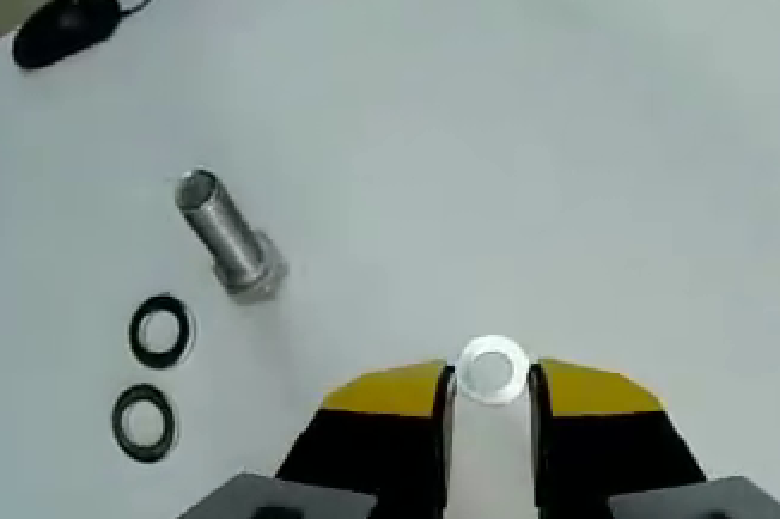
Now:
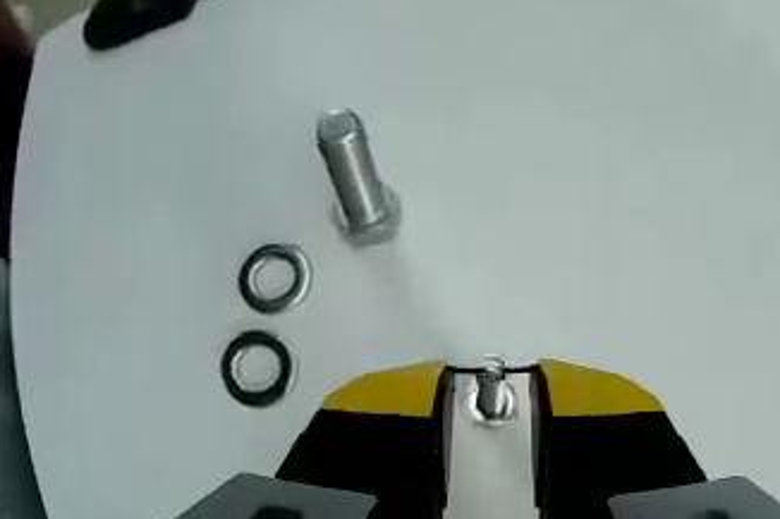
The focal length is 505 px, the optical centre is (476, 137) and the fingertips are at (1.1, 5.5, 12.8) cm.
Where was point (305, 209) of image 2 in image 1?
[195, 258]
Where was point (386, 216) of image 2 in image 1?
[267, 274]
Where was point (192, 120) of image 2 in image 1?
[103, 153]
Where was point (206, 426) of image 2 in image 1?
[101, 479]
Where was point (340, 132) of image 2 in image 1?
[199, 200]
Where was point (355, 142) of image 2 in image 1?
[219, 208]
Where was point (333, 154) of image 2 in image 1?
[197, 220]
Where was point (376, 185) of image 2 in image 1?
[253, 244]
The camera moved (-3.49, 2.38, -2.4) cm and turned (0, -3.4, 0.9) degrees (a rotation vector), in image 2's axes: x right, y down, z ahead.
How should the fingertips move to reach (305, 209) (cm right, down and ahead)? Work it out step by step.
In image 1: (195, 258)
Lens distortion: too large to triangulate
Depth by eye ≈ 24.1 cm
Right of the camera ≈ -8.6 cm
Down from the camera ≈ 3.6 cm
Offset = (right, down, depth) - fingertips = (-8.6, 3.6, 24.1) - (1.1, 5.5, 12.8) = (-9.7, -1.9, 11.3) cm
Would the fingertips close on that exact spot? no
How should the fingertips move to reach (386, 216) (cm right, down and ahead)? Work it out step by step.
In image 1: (267, 274)
Lens distortion: too large to triangulate
Depth by eye ≈ 22.5 cm
Right of the camera = (x - centre x) * depth / focal length = (386 - 476) * 22.5 / 505 = -4.0 cm
Down from the camera = (y - centre y) * depth / focal length = (216 - 137) * 22.5 / 505 = 3.5 cm
Offset = (right, down, depth) - fingertips = (-4.0, 3.5, 22.5) - (1.1, 5.5, 12.8) = (-5.1, -2.0, 9.7) cm
Would the fingertips close on that exact spot? no
